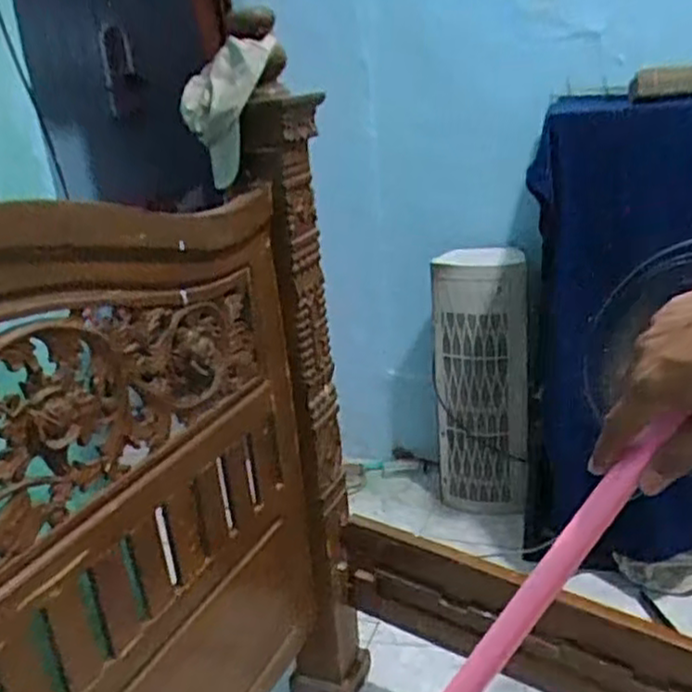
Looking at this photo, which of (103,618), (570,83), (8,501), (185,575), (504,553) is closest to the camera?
(8,501)

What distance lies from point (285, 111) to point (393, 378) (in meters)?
1.36

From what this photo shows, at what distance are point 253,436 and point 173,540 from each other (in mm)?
241

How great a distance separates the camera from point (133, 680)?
1.09 metres

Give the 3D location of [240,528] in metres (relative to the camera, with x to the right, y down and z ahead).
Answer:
(-0.194, 0.336, 1.353)

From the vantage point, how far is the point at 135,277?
102.3cm

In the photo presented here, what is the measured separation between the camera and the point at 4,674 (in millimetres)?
881

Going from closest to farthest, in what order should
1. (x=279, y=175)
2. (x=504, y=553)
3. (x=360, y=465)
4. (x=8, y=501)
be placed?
(x=8, y=501) → (x=279, y=175) → (x=504, y=553) → (x=360, y=465)

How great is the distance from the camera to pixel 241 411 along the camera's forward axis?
50.92 inches

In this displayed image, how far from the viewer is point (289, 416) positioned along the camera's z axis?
1.39 metres

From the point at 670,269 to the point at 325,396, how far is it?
67.5 centimetres

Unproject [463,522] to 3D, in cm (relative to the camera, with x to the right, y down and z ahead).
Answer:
(35.1, 52.9, 219.8)

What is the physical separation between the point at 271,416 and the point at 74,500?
46.0 cm

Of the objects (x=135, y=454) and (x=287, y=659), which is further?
(x=287, y=659)

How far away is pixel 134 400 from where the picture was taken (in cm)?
106.9

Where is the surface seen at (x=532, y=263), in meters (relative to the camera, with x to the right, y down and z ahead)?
(0.478, -0.210, 1.878)

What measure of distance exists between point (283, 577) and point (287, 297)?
0.57m

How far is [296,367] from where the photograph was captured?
1393 millimetres

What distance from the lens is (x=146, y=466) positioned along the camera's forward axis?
110.1cm

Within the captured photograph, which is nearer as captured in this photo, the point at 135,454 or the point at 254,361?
the point at 135,454

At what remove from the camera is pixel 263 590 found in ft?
4.84

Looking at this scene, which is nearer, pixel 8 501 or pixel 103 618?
pixel 8 501

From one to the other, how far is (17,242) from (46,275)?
0.195 ft
